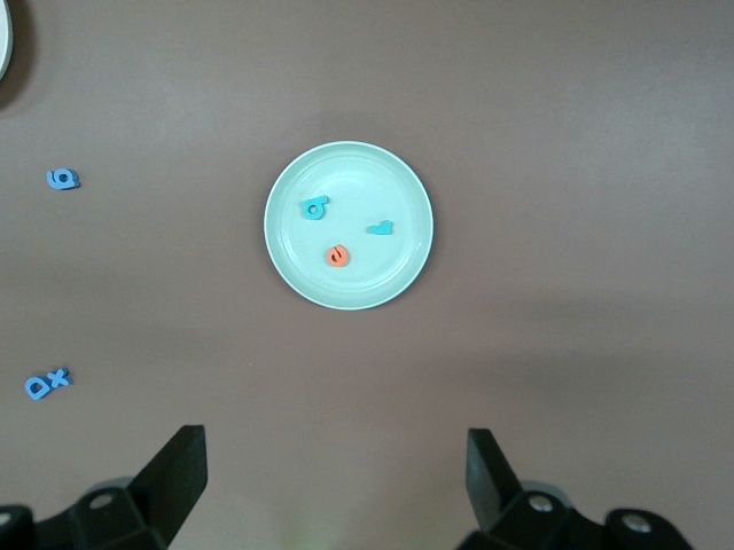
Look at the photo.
> From the camera's point of view, is the surface at (560,353) more than 30 cm away?
Yep.
> Need depth of the surface at (93,262) from the camera. (in cm) Just the number.
57.0
> Could you estimate how far the surface at (309,314) is from the camera? (in cm) Just the number.
57.1
> I'd like the distance from the camera to the surface at (602,487). (in cm) Just the number.
59.7
